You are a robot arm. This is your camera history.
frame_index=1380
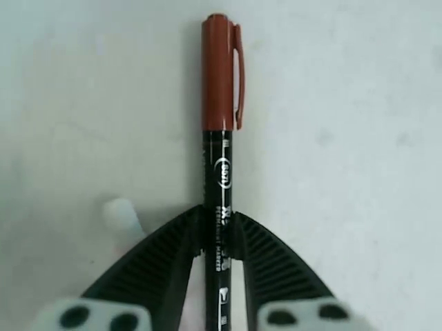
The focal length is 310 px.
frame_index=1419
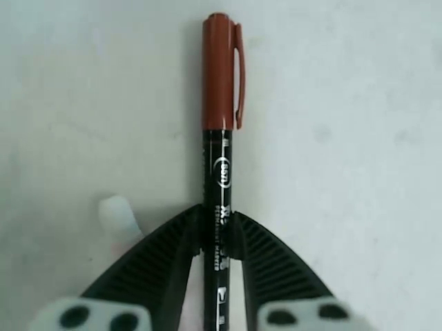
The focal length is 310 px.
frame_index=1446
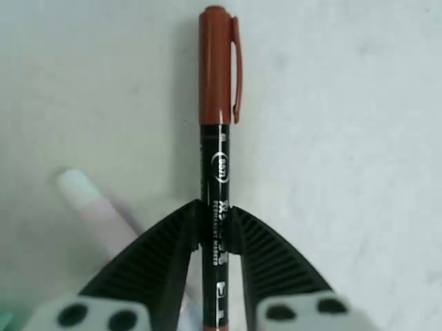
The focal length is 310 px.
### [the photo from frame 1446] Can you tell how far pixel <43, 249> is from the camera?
Approximately 13.6 centimetres

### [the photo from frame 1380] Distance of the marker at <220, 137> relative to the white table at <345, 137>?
Approximately 6.0 centimetres

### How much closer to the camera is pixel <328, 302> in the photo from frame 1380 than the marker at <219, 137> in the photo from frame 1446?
4.4 centimetres

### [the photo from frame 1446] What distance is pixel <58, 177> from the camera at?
Approximately 13.4 centimetres

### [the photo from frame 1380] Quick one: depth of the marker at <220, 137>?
Approximately 12.2 centimetres

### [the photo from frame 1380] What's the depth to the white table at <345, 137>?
Approximately 14.2 centimetres

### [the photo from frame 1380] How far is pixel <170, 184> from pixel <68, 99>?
Approximately 5.4 centimetres

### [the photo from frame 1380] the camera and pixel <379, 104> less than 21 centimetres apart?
Yes

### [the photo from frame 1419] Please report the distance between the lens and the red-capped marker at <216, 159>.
Approximately 12.3 centimetres

